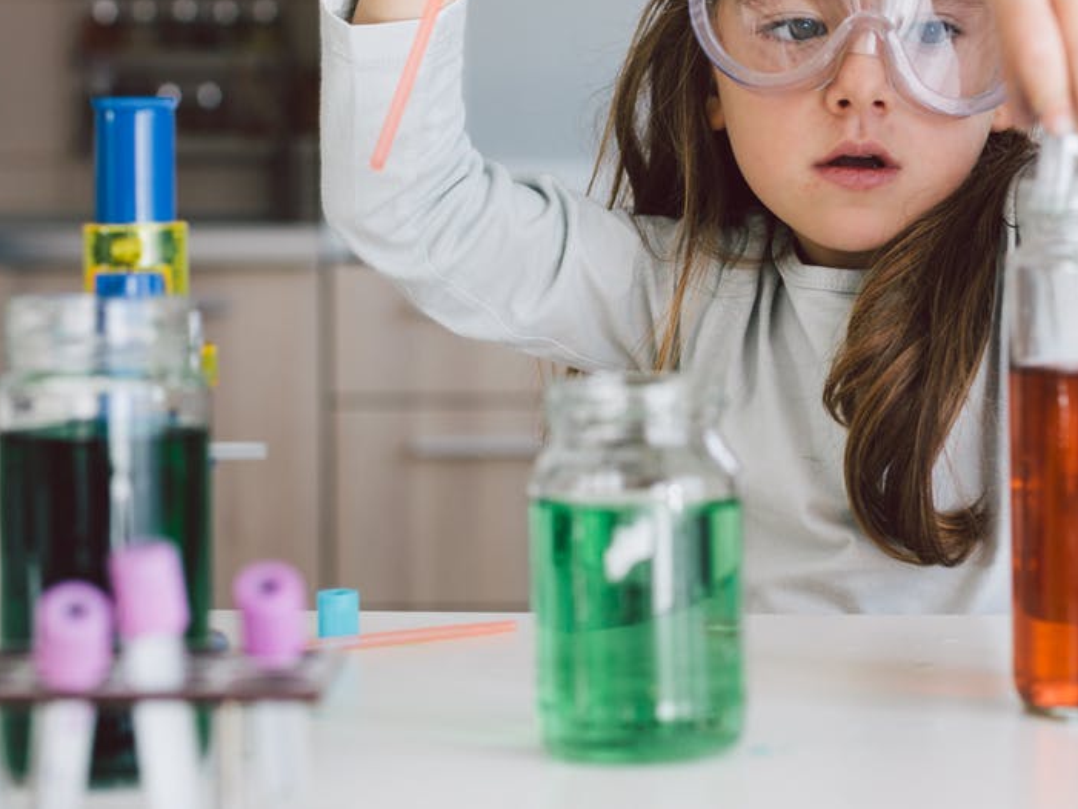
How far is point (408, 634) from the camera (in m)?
0.741
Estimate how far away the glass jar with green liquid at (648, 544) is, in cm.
55.9
